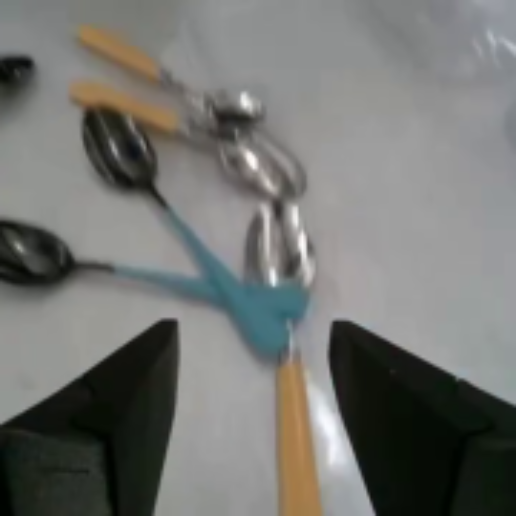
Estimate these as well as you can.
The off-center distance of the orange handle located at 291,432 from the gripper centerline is 2.9 cm right.
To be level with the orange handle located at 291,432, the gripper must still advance 8.9 cm.
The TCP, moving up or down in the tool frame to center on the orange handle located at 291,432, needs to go 10.4 cm down.
